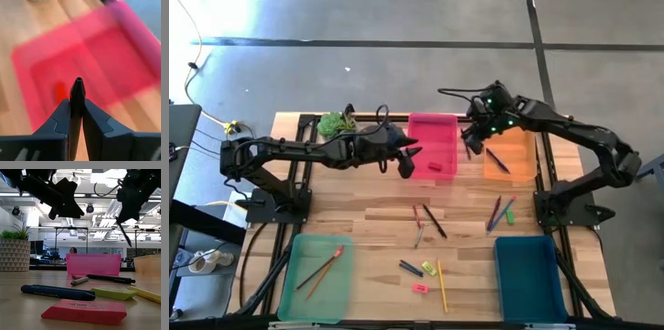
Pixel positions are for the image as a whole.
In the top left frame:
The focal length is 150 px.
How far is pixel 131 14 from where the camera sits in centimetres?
30.0

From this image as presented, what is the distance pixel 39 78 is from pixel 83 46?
0.131 m

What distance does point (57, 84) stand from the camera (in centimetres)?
32.8

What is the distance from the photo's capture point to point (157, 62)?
0.293m

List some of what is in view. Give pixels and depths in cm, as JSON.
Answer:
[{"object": "dark pen", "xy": [77, 105], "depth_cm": 9.7}]

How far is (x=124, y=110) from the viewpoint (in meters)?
0.296

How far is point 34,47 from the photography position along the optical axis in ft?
1.016

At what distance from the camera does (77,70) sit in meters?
0.335

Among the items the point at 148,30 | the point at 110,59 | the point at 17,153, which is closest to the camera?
the point at 17,153

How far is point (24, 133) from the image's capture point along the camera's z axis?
29.6cm

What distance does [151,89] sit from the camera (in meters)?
0.306

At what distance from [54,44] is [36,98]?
0.428 feet

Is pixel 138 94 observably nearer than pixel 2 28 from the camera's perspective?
Yes

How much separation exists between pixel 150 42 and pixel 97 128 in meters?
0.259

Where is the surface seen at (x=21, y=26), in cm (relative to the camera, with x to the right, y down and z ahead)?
(-16.9, -15.6, 40.0)

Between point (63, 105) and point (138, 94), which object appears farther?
point (138, 94)

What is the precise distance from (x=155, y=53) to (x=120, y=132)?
0.858ft

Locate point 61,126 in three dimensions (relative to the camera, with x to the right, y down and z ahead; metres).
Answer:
(-0.009, 0.021, 0.066)
